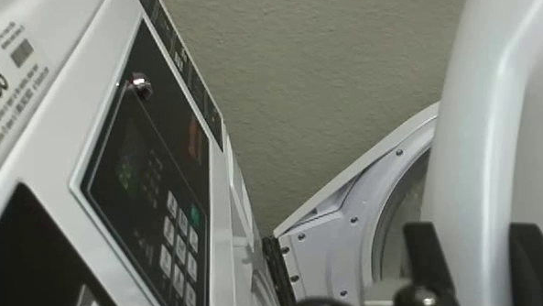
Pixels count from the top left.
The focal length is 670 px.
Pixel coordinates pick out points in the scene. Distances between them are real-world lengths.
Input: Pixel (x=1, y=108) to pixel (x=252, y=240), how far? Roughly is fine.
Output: Looks like 48 centimeters.
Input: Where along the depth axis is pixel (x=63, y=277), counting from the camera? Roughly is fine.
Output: Its depth is about 26 centimeters.
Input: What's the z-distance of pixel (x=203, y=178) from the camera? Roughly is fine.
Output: It's about 55 centimeters away.
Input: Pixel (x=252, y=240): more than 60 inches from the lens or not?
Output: No
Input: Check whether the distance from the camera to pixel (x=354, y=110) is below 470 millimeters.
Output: No
